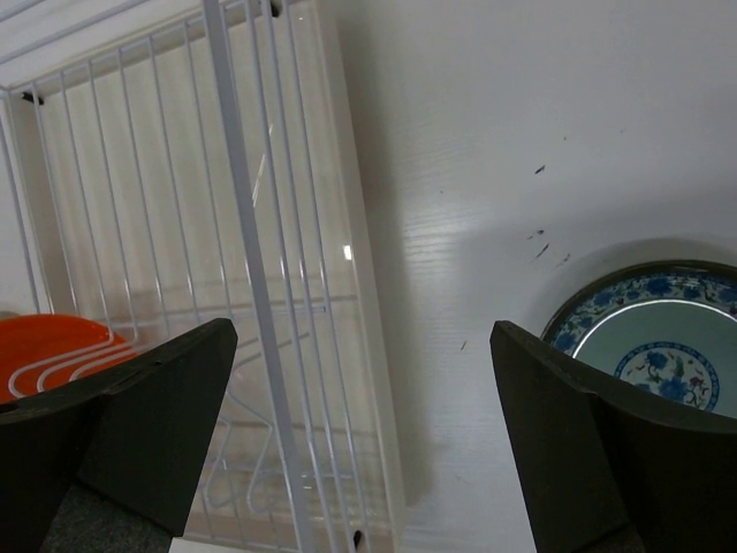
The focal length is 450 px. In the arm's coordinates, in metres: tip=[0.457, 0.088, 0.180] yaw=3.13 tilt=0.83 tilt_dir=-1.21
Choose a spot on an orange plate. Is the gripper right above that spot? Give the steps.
Orange plate: pixel (31, 339)
Where the gripper would land: (461, 277)
Gap right in the picture ≈ -0.273 m
Gap up in the picture ≈ -0.043 m
Picture right, in the arm's axes = (cos(yaw), sin(yaw)) = (cos(3.13), sin(3.13)) = (-1.000, 0.012)
Picture up, in the arm's axes = (-sin(yaw), cos(yaw)) = (-0.012, -1.000)
Move = gap right × picture right + gap up × picture up = -0.273 × (-1.000, 0.012) + (-0.043) × (-0.012, -1.000) = (0.274, 0.040) m
New position = tip + move = (0.457, 0.088) + (0.274, 0.040) = (0.731, 0.128) m
Length of the move = √(0.274² + 0.040²) = 0.277 m
Lined up (within 0.02 m)? 0.277 ≥ 0.02, so no
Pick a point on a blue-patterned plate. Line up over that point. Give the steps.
Blue-patterned plate: pixel (653, 325)
Where the gripper would land: (461, 277)
Gap right in the picture ≈ 0.111 m
Gap up in the picture ≈ -0.023 m
Picture right, in the arm's axes = (cos(yaw), sin(yaw)) = (cos(3.13), sin(3.13)) = (-1.000, 0.012)
Picture up, in the arm's axes = (-sin(yaw), cos(yaw)) = (-0.012, -1.000)
Move = gap right × picture right + gap up × picture up = 0.111 × (-1.000, 0.012) + (-0.023) × (-0.012, -1.000) = (-0.111, 0.024) m
New position = tip + move = (0.457, 0.088) + (-0.111, 0.024) = (0.346, 0.112) m
Length of the move = √((-0.111)² + 0.024²) = 0.114 m
Lined up already (within 0.02 m)? 0.114 ≥ 0.02, so no
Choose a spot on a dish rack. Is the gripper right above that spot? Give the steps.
Dish rack: pixel (180, 152)
Where the gripper would land: (461, 277)
Gap right in the picture ≈ -0.206 m
Gap up in the picture ≈ 0.089 m
Picture right, in the arm's axes = (cos(yaw), sin(yaw)) = (cos(3.13), sin(3.13)) = (-1.000, 0.012)
Picture up, in the arm's axes = (-sin(yaw), cos(yaw)) = (-0.012, -1.000)
Move = gap right × picture right + gap up × picture up = -0.206 × (-1.000, 0.012) + 0.089 × (-0.012, -1.000) = (0.205, -0.091) m
New position = tip + move = (0.457, 0.088) + (0.205, -0.091) = (0.662, -0.003) m
Length of the move = √(0.205² + (-0.091)²) = 0.224 m
Lined up (within 0.02 m)? 0.224 ≥ 0.02, so no
